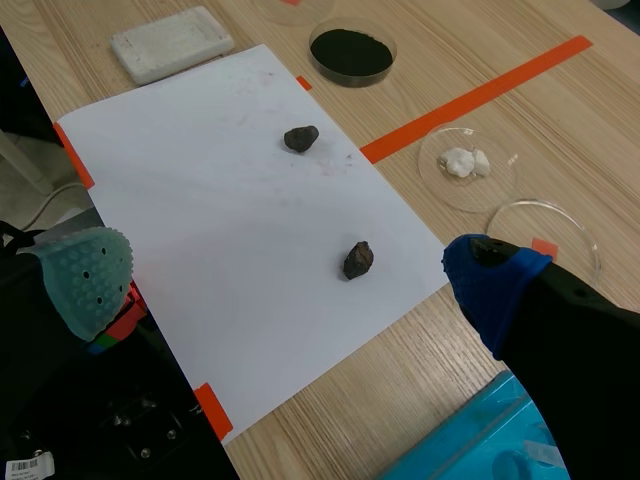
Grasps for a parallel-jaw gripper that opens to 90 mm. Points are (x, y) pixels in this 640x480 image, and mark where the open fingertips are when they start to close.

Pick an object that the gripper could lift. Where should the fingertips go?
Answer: [[333, 254], [382, 274]]

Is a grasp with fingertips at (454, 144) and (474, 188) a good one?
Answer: Yes

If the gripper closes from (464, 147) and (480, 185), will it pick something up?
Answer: Yes

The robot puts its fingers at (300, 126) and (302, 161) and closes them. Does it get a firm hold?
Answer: Yes

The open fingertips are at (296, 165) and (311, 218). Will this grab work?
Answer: No

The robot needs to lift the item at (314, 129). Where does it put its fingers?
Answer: [[298, 122], [304, 165]]

